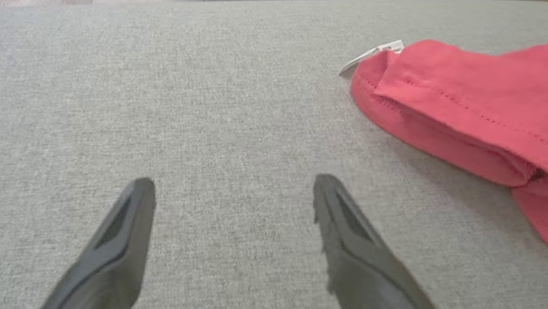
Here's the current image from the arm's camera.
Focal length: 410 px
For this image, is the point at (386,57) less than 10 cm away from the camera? nope
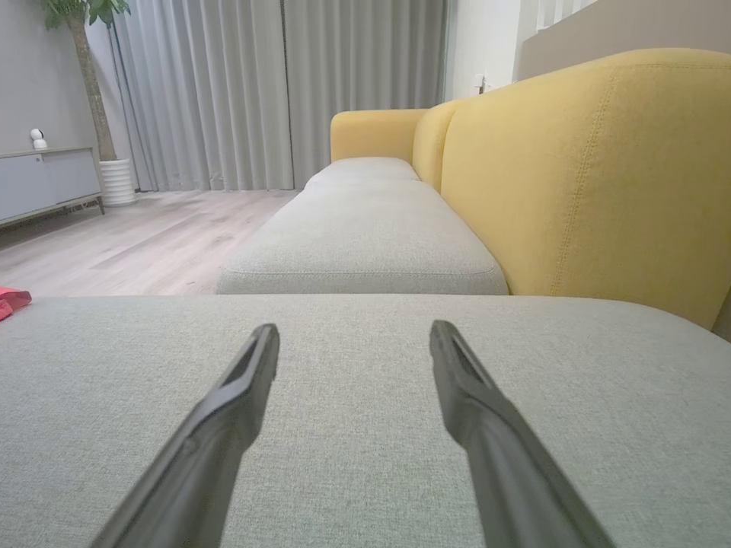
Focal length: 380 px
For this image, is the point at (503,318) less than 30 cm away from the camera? nope
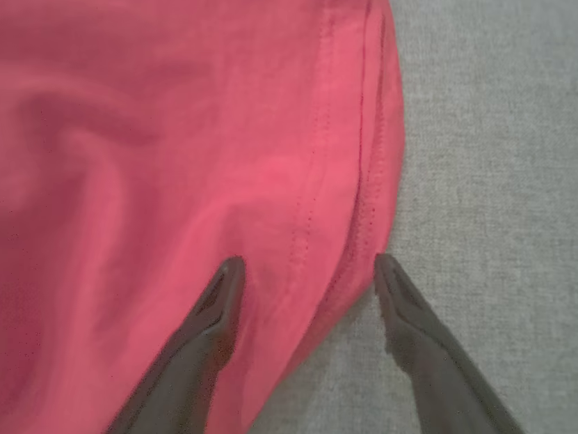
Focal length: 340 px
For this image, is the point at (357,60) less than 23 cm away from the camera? yep
